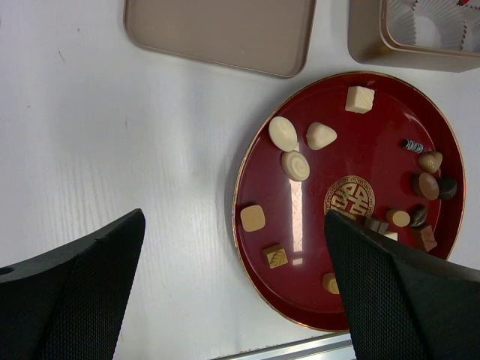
Which sideways direction is toward the round red tray at pixel (367, 159) for the gripper, left or right?
Answer: right
Toward the chocolate at pixel (424, 183), how far does the round red tray at pixel (367, 159) need to go in each camera direction: left/right, up/down, forward/back? Use centimeters.
Answer: right: 7.1, then down: 2.9, then forward: 0.4
